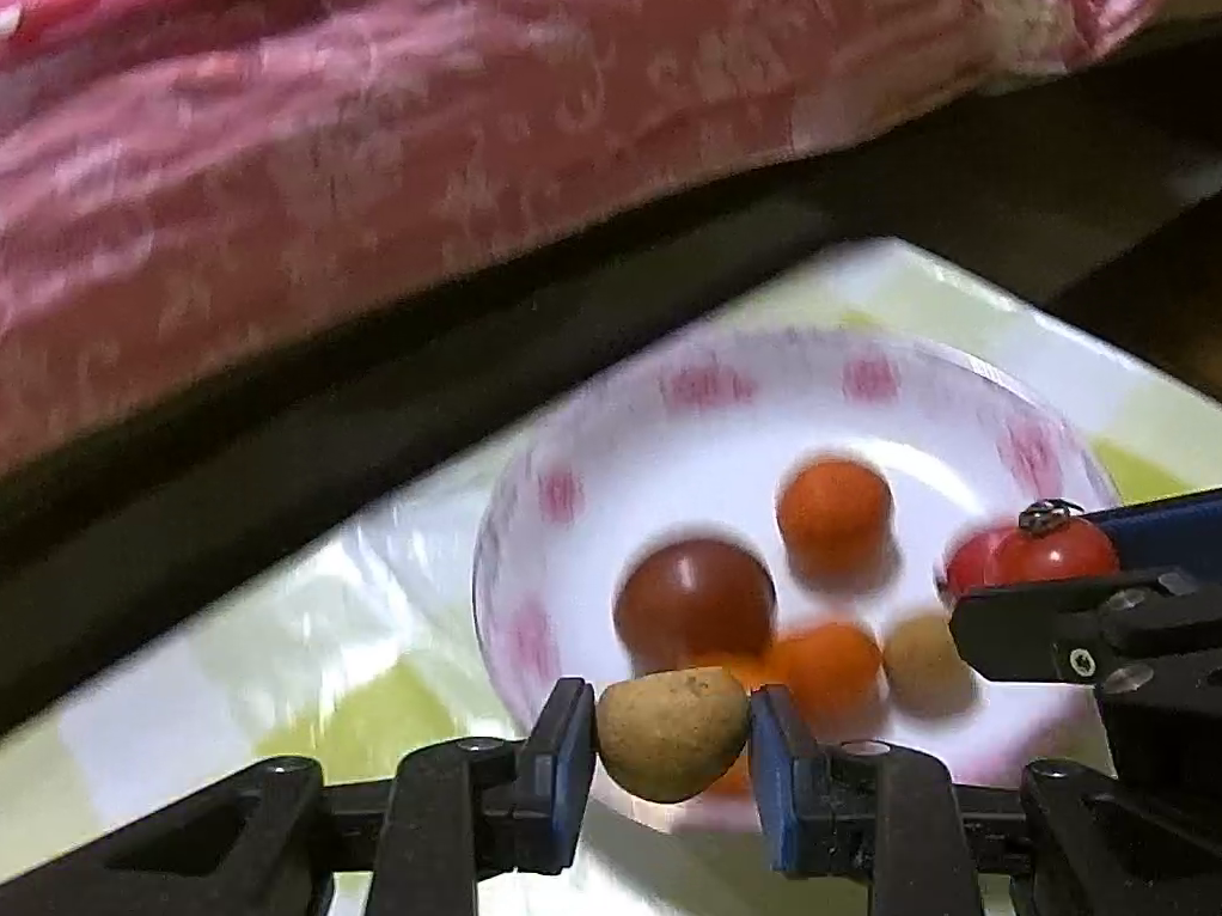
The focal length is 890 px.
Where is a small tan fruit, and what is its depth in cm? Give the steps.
Pixel: (674, 731)
Opposite edges: (667, 671), (681, 801)
Size in the image = √((681 - 667)² + (801 - 671)²) = 131 px
Actual size ≈ 2.1 cm
Depth = focal length · actual size / size in the image = 890 · 2.1 / 131 = 14.3 cm
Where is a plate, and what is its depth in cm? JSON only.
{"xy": [688, 439], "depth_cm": 29.1}
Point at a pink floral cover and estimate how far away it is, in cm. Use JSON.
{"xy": [163, 104], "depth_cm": 21.9}
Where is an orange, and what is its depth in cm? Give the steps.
Pixel: (833, 510)
Opposite edges: (834, 457), (834, 576)
Size in the image = 576 - 457 = 119 px
Actual size ≈ 3.4 cm
Depth = focal length · actual size / size in the image = 890 · 3.4 / 119 = 25.4 cm
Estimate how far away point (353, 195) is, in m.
0.257
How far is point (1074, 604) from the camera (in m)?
0.138
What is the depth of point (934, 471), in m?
0.276
